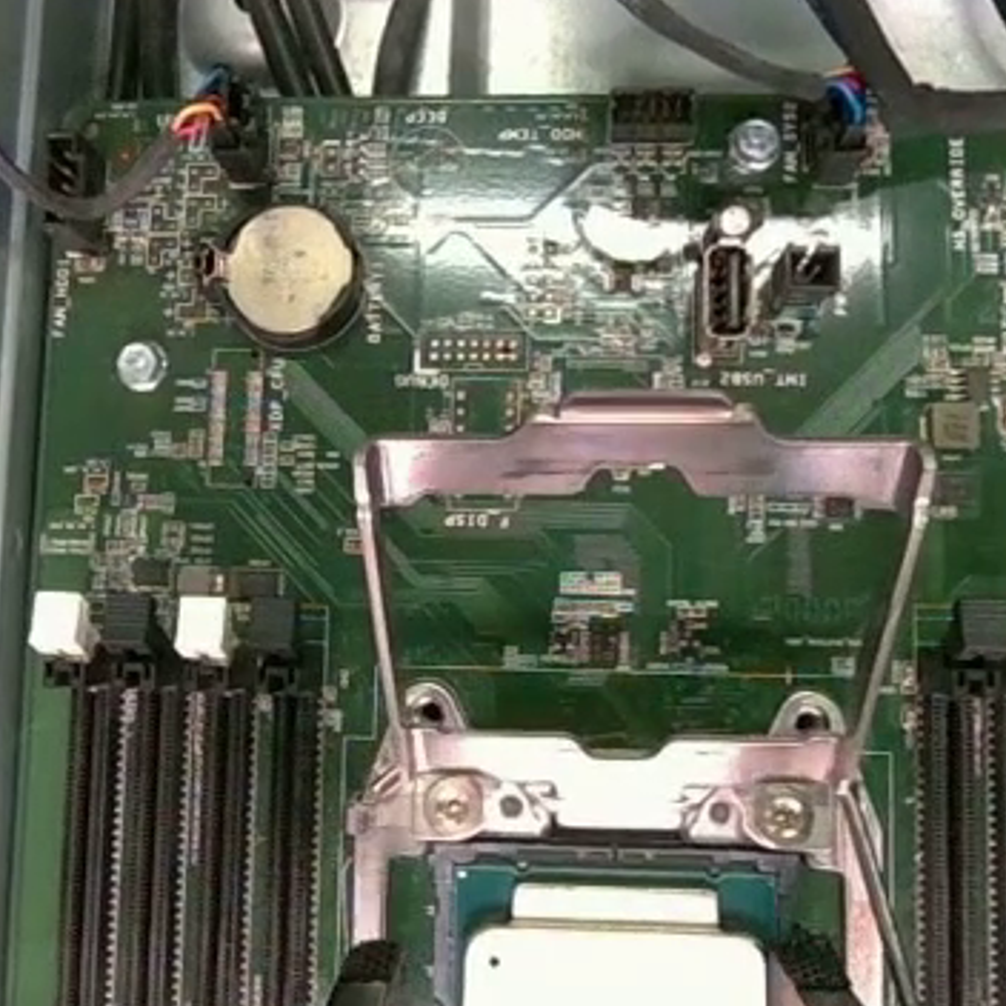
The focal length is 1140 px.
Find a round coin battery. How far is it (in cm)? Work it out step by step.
Pixel: (292, 270)
Edge pixels: (242, 229), (343, 330)
Size in the image = sqrt((343 - 242)**2 + (330 - 229)**2) = 143 px
Physical size ~ 2.2 cm
Depth = focal length * physical size / size in the image = 1140 * 2.2 / 143 = 17.5 cm
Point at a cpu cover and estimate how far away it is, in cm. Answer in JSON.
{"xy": [644, 464], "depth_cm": 16.9}
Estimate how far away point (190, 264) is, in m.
0.178
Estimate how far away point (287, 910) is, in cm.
16.5
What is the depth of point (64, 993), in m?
0.165
